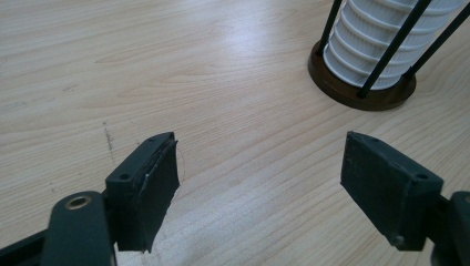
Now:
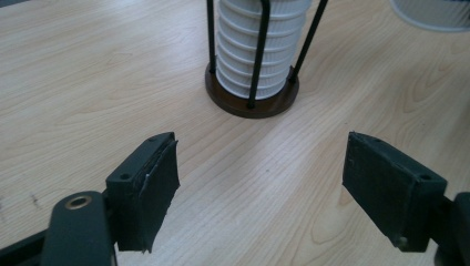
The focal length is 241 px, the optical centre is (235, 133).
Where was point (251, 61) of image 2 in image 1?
[384, 43]
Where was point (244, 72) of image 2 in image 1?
[367, 55]
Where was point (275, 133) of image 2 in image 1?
[385, 129]
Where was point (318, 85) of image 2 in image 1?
[435, 87]
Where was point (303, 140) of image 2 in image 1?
[418, 142]
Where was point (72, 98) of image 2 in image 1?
[176, 59]
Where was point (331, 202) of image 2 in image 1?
hidden
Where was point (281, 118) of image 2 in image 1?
[391, 114]
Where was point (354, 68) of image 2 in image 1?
out of view
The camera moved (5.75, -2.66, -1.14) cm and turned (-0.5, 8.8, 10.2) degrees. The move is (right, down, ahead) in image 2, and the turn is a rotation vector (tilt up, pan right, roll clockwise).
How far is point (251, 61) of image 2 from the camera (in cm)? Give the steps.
In image 1: (384, 43)
Lens distortion: small
Corrected for the turn = (384, 43) rotated by (0.5, -8.8, -10.2) degrees = (321, 27)
Parallax in x = 321 - 251 = 70 px
Pixels from centre = 321 - 235 = 86 px
Depth = (focal length * move right - pixels from centre * move ahead) / parallax = (241 * 5.75 - 86 * (-1.14)) / 70 = (1385.75 - (-98.04)) / 70 = 1483.79 / 70 = 21.2 cm
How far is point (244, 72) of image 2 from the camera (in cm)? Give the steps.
In image 1: (367, 55)
Lens distortion: small
Corrected for the turn = (367, 55) rotated by (0.5, -8.8, -10.2) degrees = (308, 40)
Parallax in x = 308 - 244 = 64 px
Pixels from centre = 308 - 235 = 73 px
Depth = (focal length * move right - pixels from centre * move ahead) / parallax = (241 * 5.75 - 73 * (-1.14)) / 64 = (1385.75 - (-83.22)) / 64 = 1468.97 / 64 = 23.0 cm
